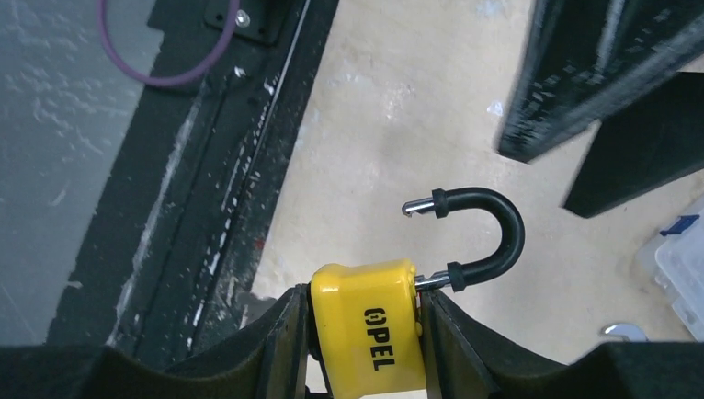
How far is the yellow padlock at [366, 326] from me, looking through this camera?
(a) 28.8 centimetres
(b) 9.0 centimetres
(c) 13.2 centimetres
(d) 19.5 centimetres
(c) 13.2 centimetres
How far is the spot at pixel [219, 59] from me, looking through this camera?
(a) 143.8 centimetres
(b) 92.4 centimetres
(c) 38.1 centimetres
(d) 59.3 centimetres
(c) 38.1 centimetres
How far is the spot at pixel [573, 230] from me, looking through this camera?
(a) 9.7 centimetres
(b) 19.3 centimetres
(c) 38.5 centimetres
(d) 76.7 centimetres
(c) 38.5 centimetres
How far is the spot at pixel [163, 158] from me, looking through this camera?
(a) 36.3 centimetres
(b) 51.5 centimetres
(a) 36.3 centimetres
